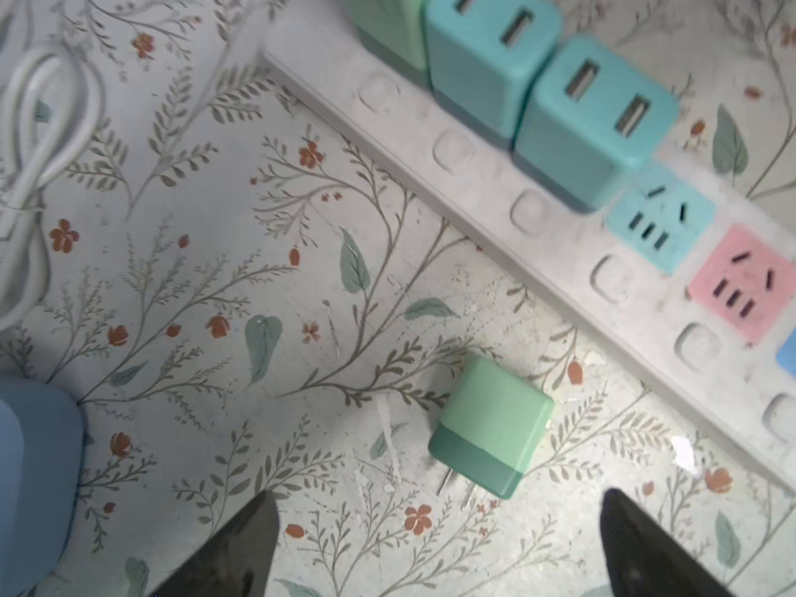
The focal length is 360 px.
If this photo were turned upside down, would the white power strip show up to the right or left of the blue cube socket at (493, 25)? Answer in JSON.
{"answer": "left"}
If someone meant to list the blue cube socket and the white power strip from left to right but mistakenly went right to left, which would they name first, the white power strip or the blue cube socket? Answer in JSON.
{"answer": "the white power strip"}
